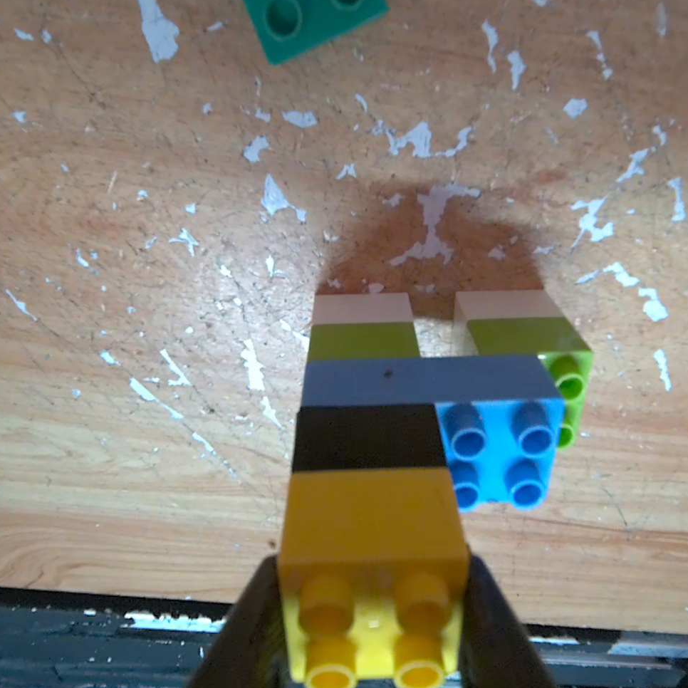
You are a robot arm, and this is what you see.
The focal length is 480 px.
the giraffe at column 413, row 412 left-right relation to gripper:
right
the giraffe at column 413, row 412 ahead of fingertips along the approach axis (millimeters):
25
